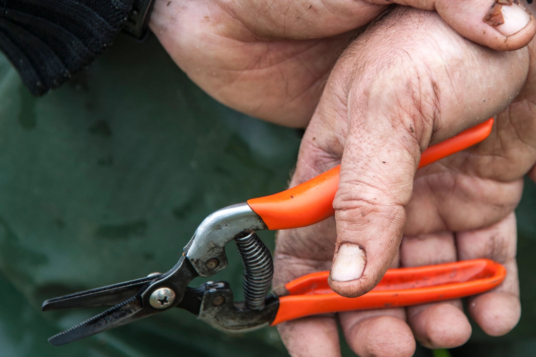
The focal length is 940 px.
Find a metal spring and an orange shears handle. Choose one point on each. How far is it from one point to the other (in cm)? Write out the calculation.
Metal spring: pixel (255, 269), depth: about 34.6 cm
Orange shears handle: pixel (327, 186), depth: about 33.4 cm
Difference across the image: about 4.2 cm
Depth difference = 34.6 - 33.4 = 1.2 cm
Straight-line distance = sqrt(difference across the image^2 + depth difference^2) = sqrt(4.2^2 + 1.2^2) = 4.4 cm
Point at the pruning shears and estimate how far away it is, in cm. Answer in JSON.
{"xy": [261, 267], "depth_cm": 34.7}
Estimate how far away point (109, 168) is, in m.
0.441
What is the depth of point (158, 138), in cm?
44.2
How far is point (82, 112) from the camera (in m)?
0.439
